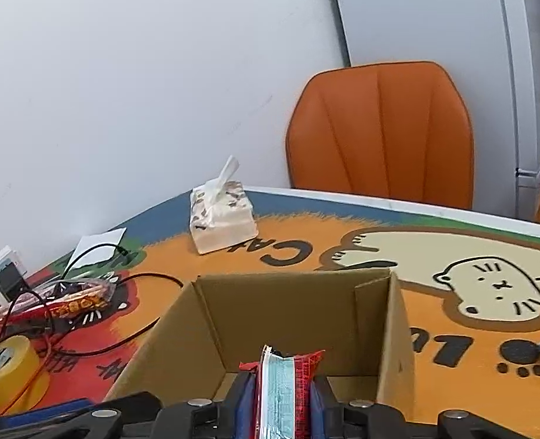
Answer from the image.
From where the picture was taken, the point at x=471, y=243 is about 47.6 cm away.
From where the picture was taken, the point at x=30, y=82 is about 67.9 cm away.
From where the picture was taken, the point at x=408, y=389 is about 23.0 cm away.
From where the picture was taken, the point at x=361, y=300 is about 28.9 cm away.
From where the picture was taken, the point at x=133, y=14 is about 79.5 cm away.
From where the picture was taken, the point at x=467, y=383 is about 29.4 cm away.
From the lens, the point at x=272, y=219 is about 66.7 cm away.
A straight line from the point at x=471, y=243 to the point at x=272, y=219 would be 30.0 cm long.
